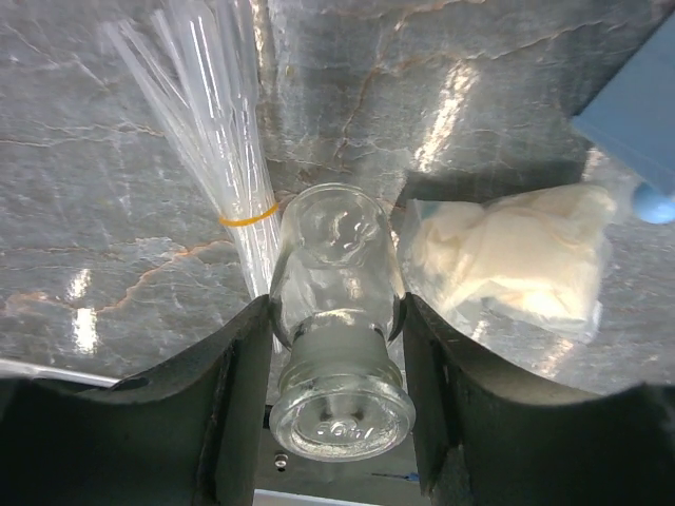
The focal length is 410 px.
1. The surface at (559,169): how much farther than the surface at (316,252) (centimetres)? Number only.
5.9
2. I'd like to know which is nearer the camera: the surface at (498,76) or the surface at (218,284).
surface at (498,76)
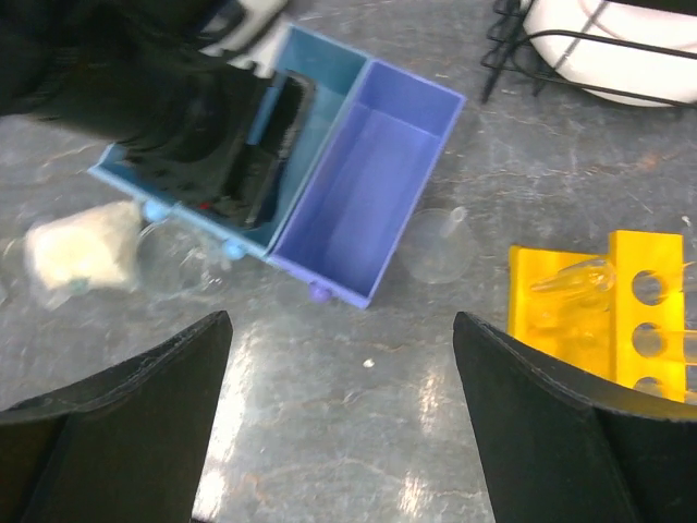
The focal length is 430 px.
3. The surface at (613,218): how much farther than the surface at (137,69) (centimetres)? Number only.
18.8
4. I'd like to know which is nearer the camera: the surface at (288,307) or the surface at (214,333).
surface at (214,333)
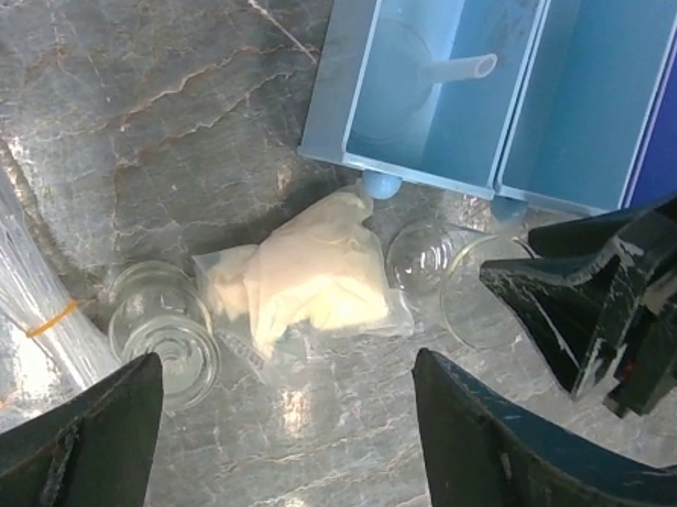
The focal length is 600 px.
5. I'd like to know which is nearer the camera: the surface at (521,69) or the surface at (443,314).
surface at (521,69)
